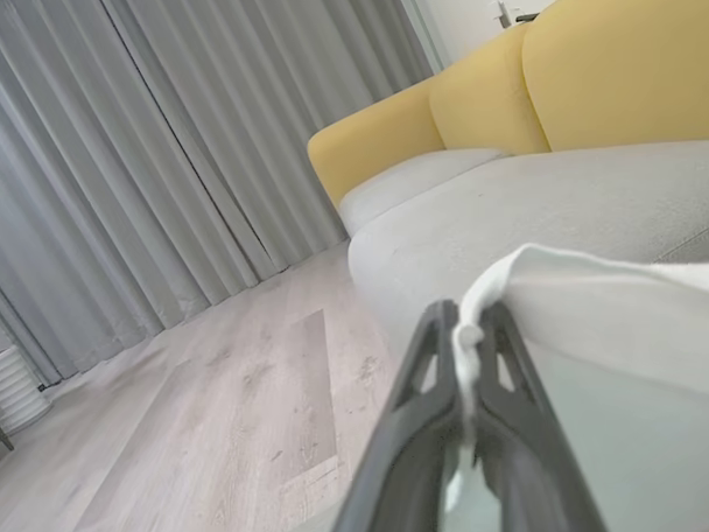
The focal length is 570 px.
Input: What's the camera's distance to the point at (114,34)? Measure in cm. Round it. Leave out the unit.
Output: 347
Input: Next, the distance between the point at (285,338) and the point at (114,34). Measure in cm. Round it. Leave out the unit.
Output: 226
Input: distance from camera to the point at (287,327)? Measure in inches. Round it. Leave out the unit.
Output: 94
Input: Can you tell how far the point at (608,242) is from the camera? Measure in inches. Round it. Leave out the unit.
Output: 24
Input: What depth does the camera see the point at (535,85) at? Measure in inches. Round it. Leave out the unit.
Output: 60
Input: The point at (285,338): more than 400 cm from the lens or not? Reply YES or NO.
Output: NO.
